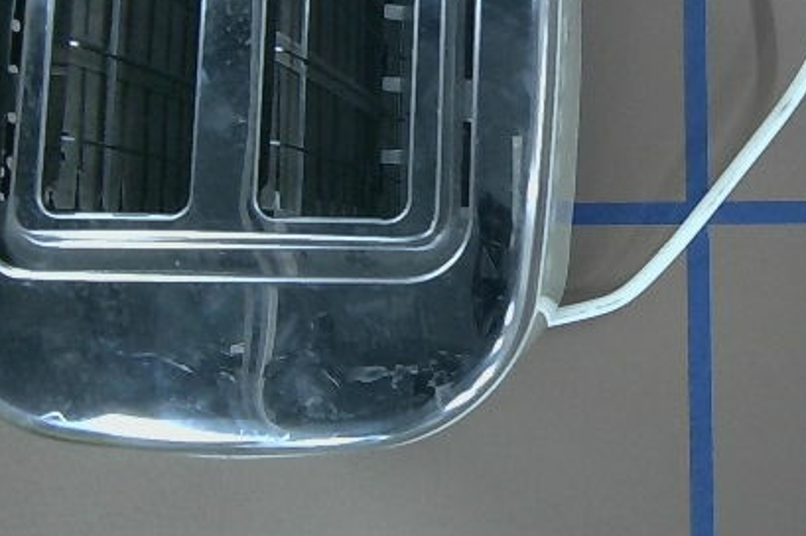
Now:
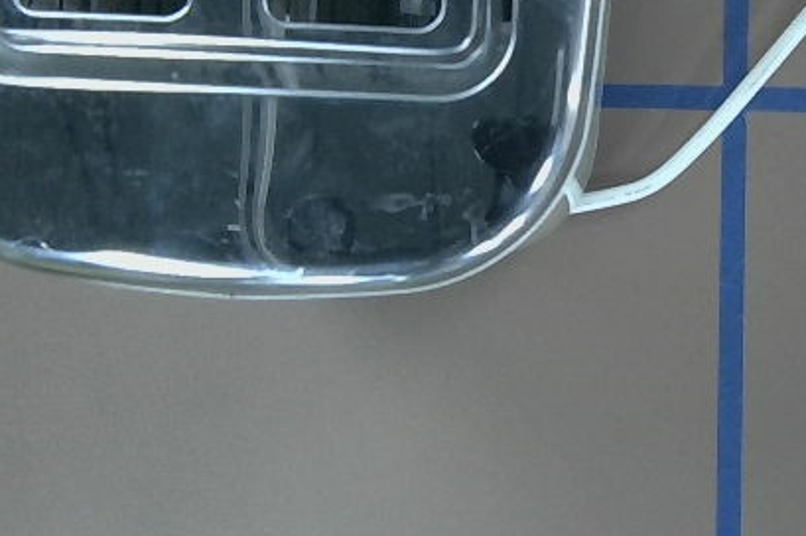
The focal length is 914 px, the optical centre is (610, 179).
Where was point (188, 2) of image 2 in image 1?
[188, 203]
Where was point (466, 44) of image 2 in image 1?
[429, 230]
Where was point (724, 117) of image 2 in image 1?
[688, 231]
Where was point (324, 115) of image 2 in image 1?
[306, 298]
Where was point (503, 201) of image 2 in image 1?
[464, 369]
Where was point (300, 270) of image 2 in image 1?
[287, 435]
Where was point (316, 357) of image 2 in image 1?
[312, 468]
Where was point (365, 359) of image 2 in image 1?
[358, 468]
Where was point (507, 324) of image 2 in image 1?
[490, 431]
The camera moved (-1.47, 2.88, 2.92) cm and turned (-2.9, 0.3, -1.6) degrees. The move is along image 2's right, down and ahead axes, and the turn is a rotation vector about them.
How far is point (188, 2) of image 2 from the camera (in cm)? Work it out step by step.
In image 1: (188, 203)
Lens distortion: small
With the camera's turn undone = (188, 203) rotated by (2.9, -0.3, 1.6) degrees = (182, 145)
Shift in y = 145 - 2 = 143 px
Pixels from centre = 145 - 179 = -34 px
Depth = (focal length * move down - pixels from centre * move ahead) / shift = (914 * 2.88 - (-34) * 2.92) / 143 = (2632.32 - (-99.28)) / 143 = 2731.6 / 143 = 19.1 cm
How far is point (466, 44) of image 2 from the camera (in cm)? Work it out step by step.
In image 1: (429, 230)
Lens distortion: small
With the camera's turn undone = (429, 230) rotated by (2.9, -0.3, 1.6) degrees = (424, 179)
Shift in y = 179 - 44 = 135 px
Pixels from centre = 179 - 179 = 0 px
Depth = (focal length * move down - pixels from centre * move ahead) / shift = (914 * 2.88 - 0 * 2.92) / 135 = (2632.32 - 0) / 135 = 2632.32 / 135 = 19.5 cm
